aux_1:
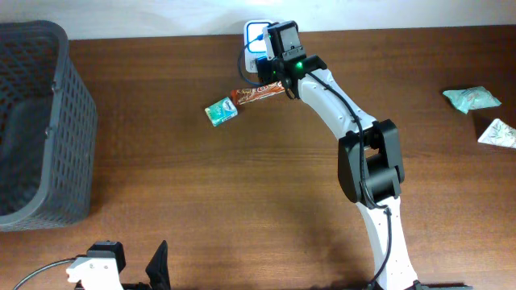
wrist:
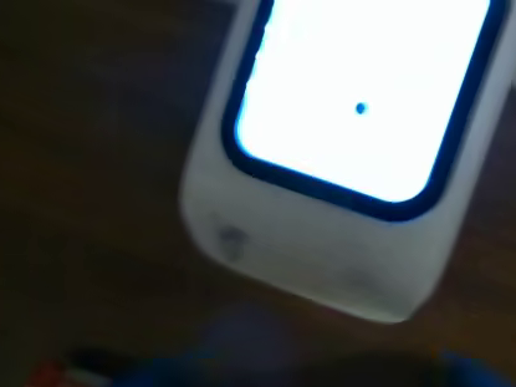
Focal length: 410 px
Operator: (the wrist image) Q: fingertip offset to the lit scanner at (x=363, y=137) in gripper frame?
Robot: The move is 1 inch right, 2 inches up and 2 inches forward.
